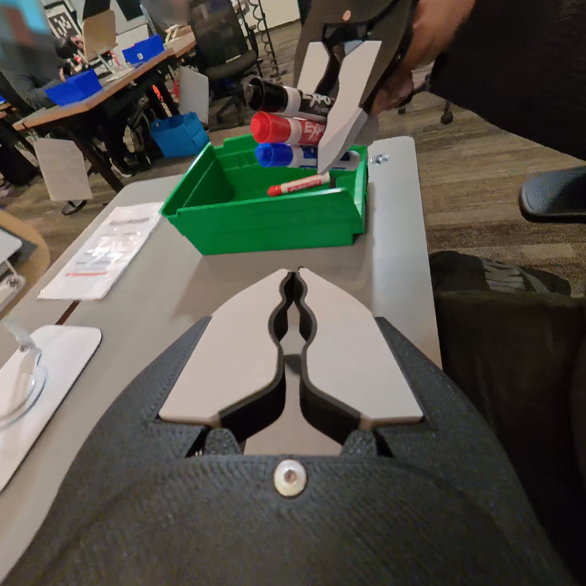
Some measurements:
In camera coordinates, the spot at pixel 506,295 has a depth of 0.380 m.
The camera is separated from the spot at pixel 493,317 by 0.339 m.
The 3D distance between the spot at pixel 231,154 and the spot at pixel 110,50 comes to 2.570 m.
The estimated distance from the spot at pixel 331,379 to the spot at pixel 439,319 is 0.349 m.
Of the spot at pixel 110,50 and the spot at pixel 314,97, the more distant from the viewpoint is the spot at pixel 110,50.
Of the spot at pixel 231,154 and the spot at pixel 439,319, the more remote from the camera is the spot at pixel 231,154.
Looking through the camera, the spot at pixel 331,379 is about 0.073 m away.
